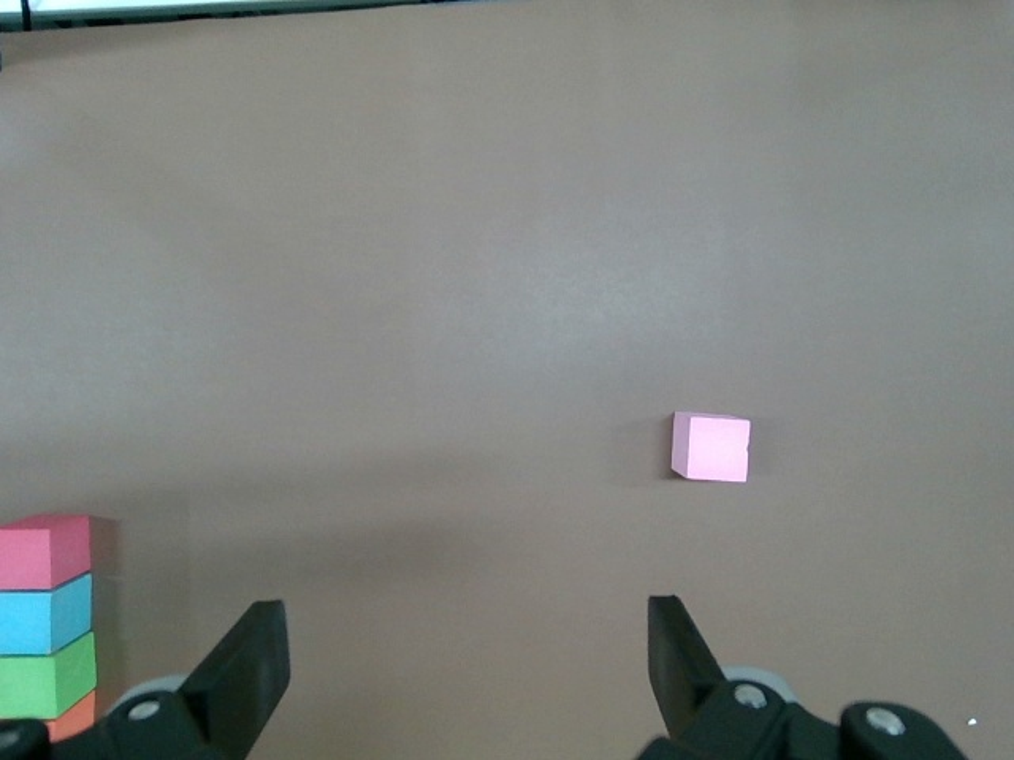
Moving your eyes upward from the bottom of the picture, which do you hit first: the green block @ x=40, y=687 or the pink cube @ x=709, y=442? the green block
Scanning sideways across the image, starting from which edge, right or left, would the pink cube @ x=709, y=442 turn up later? left
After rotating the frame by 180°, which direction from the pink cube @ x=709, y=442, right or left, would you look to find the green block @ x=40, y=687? right
